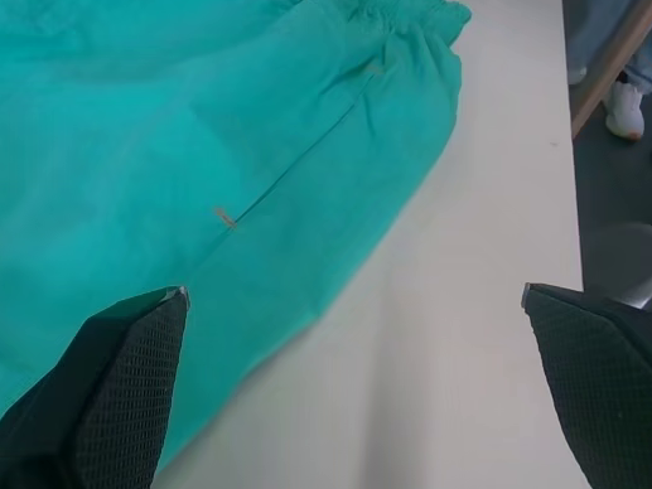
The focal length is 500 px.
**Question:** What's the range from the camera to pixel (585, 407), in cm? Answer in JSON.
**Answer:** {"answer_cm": 8.1}

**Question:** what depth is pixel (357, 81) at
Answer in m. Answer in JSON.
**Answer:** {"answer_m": 0.214}

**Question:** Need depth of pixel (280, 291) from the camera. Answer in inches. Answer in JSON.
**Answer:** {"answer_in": 6.4}

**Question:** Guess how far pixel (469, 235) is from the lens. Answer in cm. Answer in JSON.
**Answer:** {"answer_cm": 19.2}

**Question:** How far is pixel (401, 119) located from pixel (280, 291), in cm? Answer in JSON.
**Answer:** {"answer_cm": 9.3}

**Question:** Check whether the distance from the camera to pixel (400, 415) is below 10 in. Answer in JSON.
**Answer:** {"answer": true}

